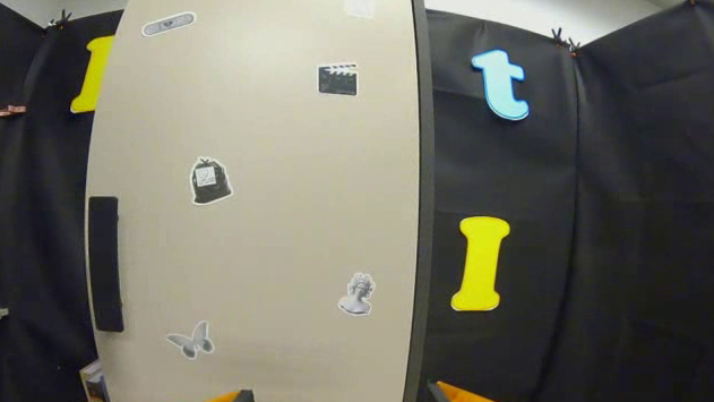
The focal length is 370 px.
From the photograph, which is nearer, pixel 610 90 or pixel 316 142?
pixel 316 142

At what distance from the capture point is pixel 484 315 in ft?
3.202

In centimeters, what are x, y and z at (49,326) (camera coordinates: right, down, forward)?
(-78.8, 35.0, 63.6)

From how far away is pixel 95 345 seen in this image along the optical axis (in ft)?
2.250

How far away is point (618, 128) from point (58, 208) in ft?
5.038

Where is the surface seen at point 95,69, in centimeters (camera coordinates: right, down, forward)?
(-70.1, -43.1, 75.4)

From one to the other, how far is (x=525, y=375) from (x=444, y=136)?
890 millimetres

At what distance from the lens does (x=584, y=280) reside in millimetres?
919

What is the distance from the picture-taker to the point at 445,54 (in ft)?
3.294

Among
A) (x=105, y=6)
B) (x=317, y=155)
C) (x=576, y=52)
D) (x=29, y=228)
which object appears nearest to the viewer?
(x=317, y=155)

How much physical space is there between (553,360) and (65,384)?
146.6cm

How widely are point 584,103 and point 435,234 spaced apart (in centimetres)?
72.0

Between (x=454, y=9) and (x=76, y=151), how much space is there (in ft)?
4.161

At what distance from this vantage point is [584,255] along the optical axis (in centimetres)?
94.1

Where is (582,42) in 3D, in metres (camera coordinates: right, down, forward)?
(0.892, -0.723, 1.115)

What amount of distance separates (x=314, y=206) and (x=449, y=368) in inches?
36.35

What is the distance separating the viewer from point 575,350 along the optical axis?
87.3 centimetres

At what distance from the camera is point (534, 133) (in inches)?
39.95

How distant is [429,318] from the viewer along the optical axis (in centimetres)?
96.9

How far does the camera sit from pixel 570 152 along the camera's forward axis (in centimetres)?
102.1

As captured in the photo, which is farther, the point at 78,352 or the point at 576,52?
the point at 576,52

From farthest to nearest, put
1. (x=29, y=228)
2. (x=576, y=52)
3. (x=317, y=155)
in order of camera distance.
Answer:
1. (x=576, y=52)
2. (x=29, y=228)
3. (x=317, y=155)

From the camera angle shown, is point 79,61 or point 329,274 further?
point 79,61
